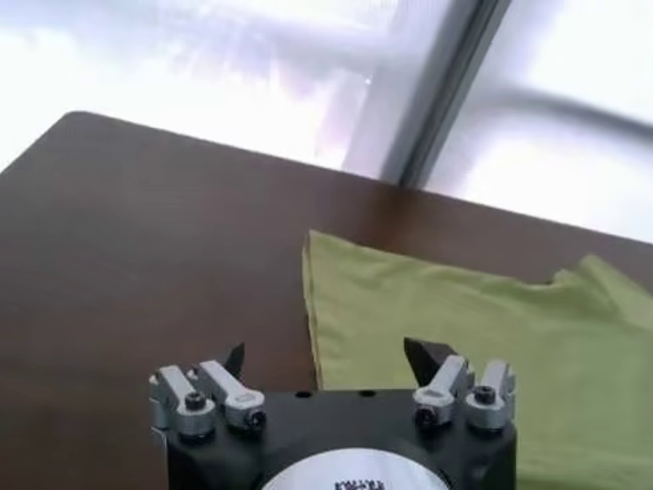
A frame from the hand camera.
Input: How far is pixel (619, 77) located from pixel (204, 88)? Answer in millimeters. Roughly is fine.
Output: Roughly 735 mm.
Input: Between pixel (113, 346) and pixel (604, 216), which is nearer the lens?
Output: Pixel (113, 346).
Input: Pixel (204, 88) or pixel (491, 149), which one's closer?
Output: Pixel (204, 88).
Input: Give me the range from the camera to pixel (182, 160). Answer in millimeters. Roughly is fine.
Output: Roughly 520 mm.
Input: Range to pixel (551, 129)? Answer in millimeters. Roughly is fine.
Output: Roughly 845 mm.
